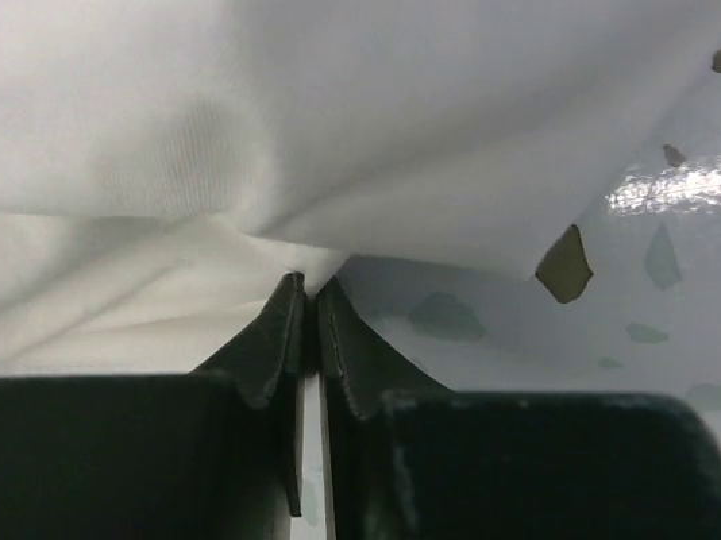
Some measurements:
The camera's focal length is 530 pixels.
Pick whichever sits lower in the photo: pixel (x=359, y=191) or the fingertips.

the fingertips

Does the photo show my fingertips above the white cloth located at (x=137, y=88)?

no

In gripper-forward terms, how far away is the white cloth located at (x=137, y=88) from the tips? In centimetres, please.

approximately 2.9cm

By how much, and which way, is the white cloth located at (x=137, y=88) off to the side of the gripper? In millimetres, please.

left 44mm

